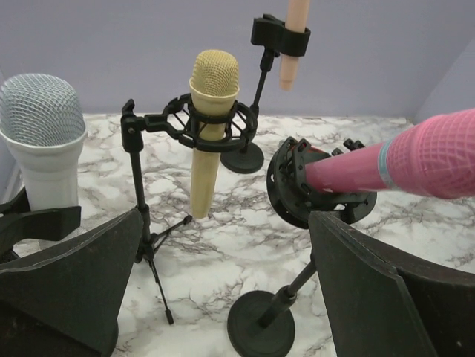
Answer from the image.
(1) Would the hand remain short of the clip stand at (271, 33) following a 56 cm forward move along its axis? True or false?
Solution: False
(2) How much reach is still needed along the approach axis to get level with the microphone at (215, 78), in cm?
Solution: 16.1 cm
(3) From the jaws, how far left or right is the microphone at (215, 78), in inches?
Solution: Left 0.6 in
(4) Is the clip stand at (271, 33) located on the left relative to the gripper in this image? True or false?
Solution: False
